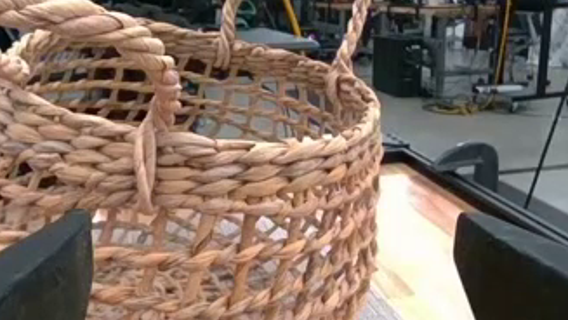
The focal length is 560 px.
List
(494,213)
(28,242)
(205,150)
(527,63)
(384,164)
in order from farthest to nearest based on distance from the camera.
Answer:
(527,63), (384,164), (494,213), (205,150), (28,242)

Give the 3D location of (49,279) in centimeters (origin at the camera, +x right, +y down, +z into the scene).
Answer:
(-3.5, 1.8, 8.1)

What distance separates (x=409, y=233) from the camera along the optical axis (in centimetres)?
60.8

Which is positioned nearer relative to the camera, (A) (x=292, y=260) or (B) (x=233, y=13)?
(A) (x=292, y=260)

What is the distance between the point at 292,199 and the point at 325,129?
0.177 m

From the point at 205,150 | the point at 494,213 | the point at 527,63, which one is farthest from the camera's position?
the point at 527,63

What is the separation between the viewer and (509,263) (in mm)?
94

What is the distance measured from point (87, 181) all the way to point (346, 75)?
0.245 meters

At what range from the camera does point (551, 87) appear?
4801 mm

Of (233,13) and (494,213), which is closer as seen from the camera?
(233,13)

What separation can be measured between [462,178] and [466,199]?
4.5cm

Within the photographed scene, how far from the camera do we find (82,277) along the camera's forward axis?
0.095 metres

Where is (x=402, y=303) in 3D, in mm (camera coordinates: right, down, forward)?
(95, 117, 478)

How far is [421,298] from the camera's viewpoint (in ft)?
1.600

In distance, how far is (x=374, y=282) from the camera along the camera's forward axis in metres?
0.512

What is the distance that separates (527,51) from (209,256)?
504.2 centimetres

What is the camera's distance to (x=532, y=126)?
417.4cm

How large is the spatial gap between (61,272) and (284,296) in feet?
0.667

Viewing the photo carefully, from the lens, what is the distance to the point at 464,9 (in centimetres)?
481.0

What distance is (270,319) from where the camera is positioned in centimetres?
28.3

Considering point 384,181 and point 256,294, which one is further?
point 384,181

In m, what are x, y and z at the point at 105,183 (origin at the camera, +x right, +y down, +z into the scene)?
(-0.076, 0.010, 0.233)

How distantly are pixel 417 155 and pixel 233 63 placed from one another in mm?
415
